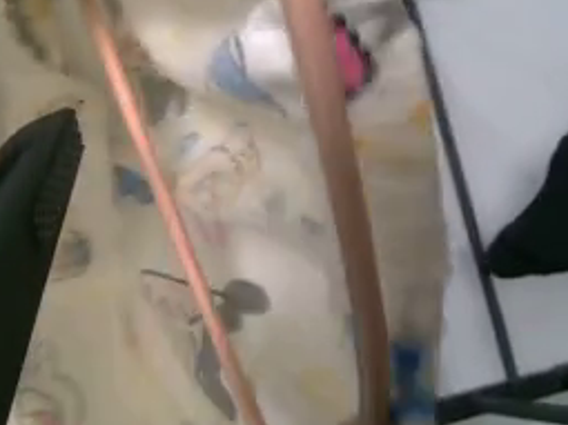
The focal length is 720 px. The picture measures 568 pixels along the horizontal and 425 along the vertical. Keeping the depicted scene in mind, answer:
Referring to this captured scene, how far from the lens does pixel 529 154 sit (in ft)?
4.038

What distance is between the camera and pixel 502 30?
1260 mm

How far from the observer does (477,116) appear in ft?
4.002

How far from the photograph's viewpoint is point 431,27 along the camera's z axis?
1.236 meters

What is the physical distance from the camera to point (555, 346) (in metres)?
1.177

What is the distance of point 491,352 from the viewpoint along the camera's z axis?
115.6 centimetres

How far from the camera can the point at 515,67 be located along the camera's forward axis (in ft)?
4.109
